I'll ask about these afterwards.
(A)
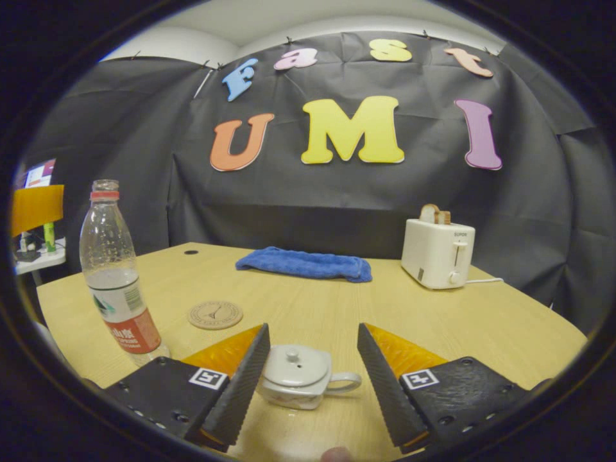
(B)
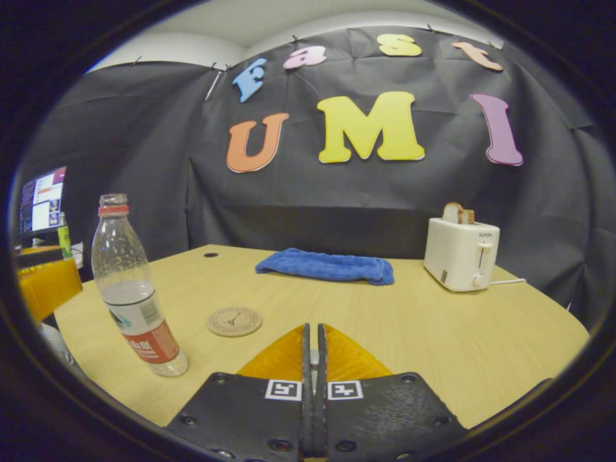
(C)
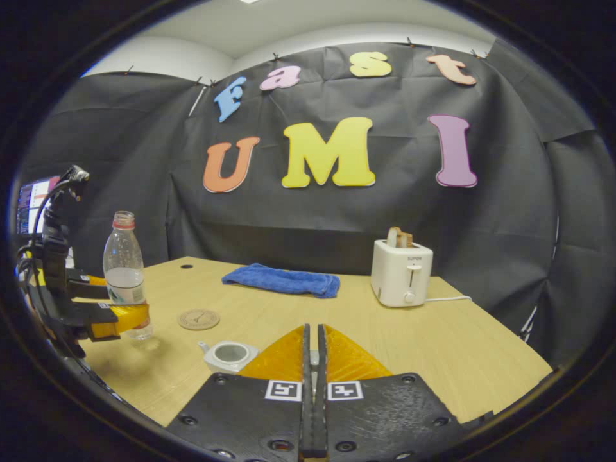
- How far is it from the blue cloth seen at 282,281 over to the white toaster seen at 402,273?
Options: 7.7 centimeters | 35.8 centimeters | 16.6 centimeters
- 35.8 centimeters
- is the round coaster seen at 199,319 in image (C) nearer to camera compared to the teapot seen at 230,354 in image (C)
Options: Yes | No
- No
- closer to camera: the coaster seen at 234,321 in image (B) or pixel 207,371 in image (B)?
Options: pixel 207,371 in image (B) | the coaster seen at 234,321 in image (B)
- pixel 207,371 in image (B)
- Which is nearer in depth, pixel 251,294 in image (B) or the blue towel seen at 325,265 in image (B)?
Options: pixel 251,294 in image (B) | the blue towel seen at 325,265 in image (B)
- pixel 251,294 in image (B)
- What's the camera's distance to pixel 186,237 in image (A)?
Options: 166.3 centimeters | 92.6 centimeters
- 92.6 centimeters
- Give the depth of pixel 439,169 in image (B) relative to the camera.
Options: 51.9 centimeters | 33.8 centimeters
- 51.9 centimeters
